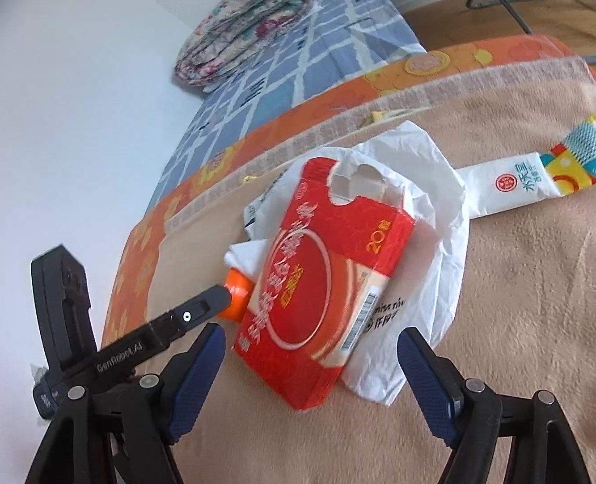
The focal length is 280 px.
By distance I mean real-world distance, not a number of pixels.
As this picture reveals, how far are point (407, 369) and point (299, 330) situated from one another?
7.7 centimetres

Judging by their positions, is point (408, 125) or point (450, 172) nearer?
point (450, 172)

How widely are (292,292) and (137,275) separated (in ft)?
1.836

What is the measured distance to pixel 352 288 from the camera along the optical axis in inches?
5.73

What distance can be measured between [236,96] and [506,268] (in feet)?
2.871

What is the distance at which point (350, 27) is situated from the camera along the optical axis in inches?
19.93

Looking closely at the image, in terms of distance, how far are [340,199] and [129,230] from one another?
961 mm

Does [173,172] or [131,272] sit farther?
[173,172]

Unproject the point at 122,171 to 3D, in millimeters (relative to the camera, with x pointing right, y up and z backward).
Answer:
(-679, 277, -881)

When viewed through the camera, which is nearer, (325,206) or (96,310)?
(325,206)

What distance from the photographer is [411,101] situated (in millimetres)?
224

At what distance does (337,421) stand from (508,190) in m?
0.178

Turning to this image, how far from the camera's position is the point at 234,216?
12.58 inches

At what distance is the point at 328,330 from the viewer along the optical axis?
5.80 inches

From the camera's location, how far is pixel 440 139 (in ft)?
0.595

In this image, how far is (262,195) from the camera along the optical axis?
0.292 m

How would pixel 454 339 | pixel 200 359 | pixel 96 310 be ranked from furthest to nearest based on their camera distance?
pixel 96 310 → pixel 454 339 → pixel 200 359

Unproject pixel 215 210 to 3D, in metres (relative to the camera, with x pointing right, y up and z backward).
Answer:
(-0.111, 0.043, -0.358)

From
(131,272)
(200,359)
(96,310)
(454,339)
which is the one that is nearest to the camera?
(200,359)

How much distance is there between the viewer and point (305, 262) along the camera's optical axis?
16.7 cm

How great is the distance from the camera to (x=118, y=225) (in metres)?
0.843

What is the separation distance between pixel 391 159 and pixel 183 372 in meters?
0.171

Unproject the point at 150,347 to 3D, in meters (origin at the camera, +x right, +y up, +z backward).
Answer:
(-0.086, -0.060, -0.134)
